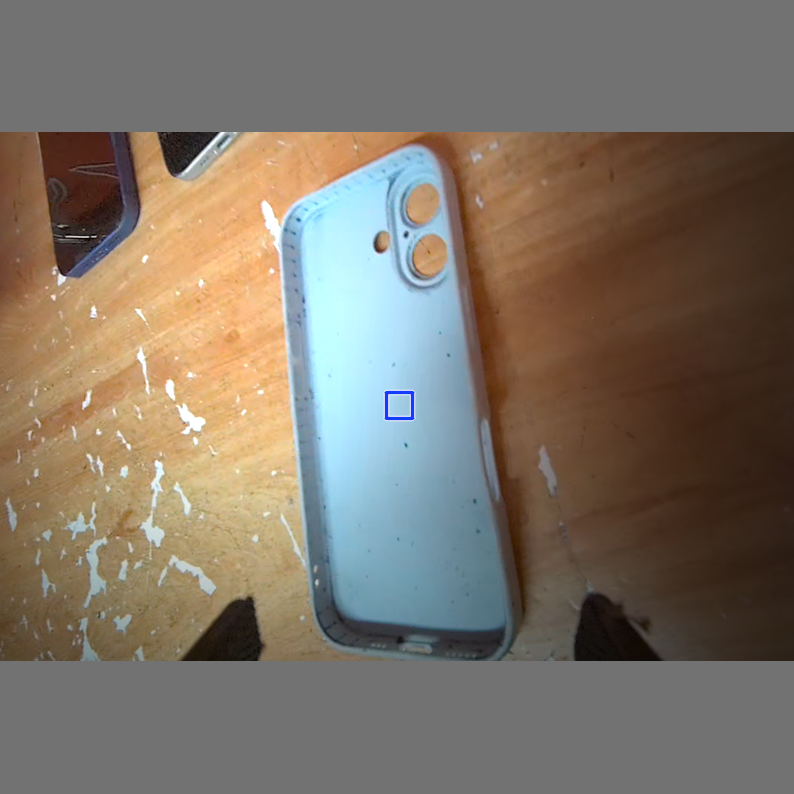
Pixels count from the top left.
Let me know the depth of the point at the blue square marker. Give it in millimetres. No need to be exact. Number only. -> 175
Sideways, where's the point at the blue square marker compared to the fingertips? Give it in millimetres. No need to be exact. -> left 5
